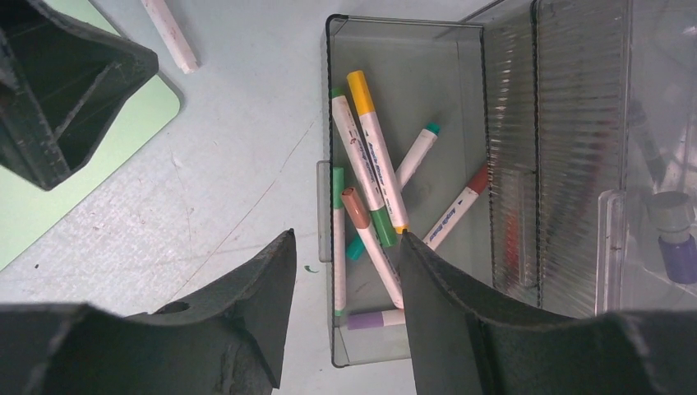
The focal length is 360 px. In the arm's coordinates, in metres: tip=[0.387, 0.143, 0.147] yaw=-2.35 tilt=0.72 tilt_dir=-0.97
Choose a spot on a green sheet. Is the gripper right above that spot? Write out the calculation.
Green sheet: at (34, 209)
Going straight down, the gripper lands at: (320, 186)
Gap right in the image ≈ -0.202 m
Gap up in the image ≈ -0.011 m
Image right, in the arm's axes = (cos(yaw), sin(yaw)) = (cos(-2.35), sin(-2.35)) = (-0.703, -0.711)
Image up, in the arm's axes = (-sin(yaw), cos(yaw)) = (0.711, -0.703)
Move = gap right · image right + gap up · image up = -0.202 · (-0.703, -0.711) + (-0.011) · (0.711, -0.703) = (0.134, 0.151) m
Goal = tip + move = (0.387, 0.143) + (0.134, 0.151) = (0.521, 0.294) m
Distance to move = √(0.134² + 0.151²) = 0.202 m
Lined up (within 0.02 m)? 0.202 ≥ 0.02, so no
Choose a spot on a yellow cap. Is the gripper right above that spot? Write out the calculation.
Yellow cap: at (357, 77)
Going straight down, the gripper lands at: (320, 186)
Gap right in the image ≈ 0.025 m
Gap up in the image ≈ 0.080 m
Image right, in the arm's axes = (cos(yaw), sin(yaw)) = (cos(-2.35), sin(-2.35)) = (-0.703, -0.711)
Image up, in the arm's axes = (-sin(yaw), cos(yaw)) = (0.711, -0.703)
Move = gap right · image right + gap up · image up = 0.025 · (-0.703, -0.711) + 0.080 · (0.711, -0.703) = (0.039, -0.074) m
Goal = tip + move = (0.387, 0.143) + (0.039, -0.074) = (0.426, 0.069) m
Distance to move = √(0.039² + (-0.074)²) = 0.084 m
Lined up (within 0.02 m)? 0.084 ≥ 0.02, so no
